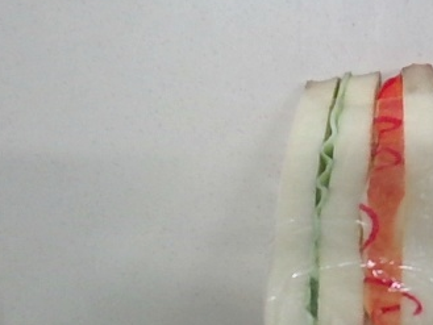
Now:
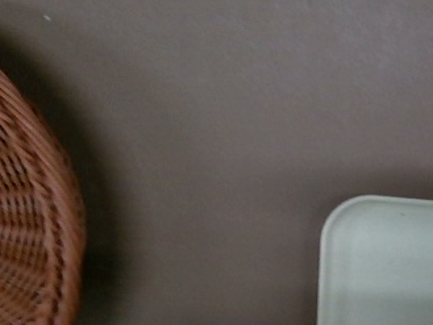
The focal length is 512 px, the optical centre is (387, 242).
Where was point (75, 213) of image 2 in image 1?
out of view
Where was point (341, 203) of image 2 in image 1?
out of view
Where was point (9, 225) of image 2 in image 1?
out of view
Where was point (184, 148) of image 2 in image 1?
out of view
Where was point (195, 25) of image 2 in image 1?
out of view
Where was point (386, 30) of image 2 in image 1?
out of view
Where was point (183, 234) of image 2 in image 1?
out of view
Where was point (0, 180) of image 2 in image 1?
out of view
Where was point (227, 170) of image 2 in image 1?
out of view
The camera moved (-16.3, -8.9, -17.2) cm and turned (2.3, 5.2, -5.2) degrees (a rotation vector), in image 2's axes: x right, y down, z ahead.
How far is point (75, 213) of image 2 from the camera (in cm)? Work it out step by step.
Same point in image 1: out of view, so can't triangulate
Depth ≈ 30.1 cm
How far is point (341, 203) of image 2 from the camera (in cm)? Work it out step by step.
Same point in image 1: out of view, so can't triangulate
Depth ≈ 34.6 cm
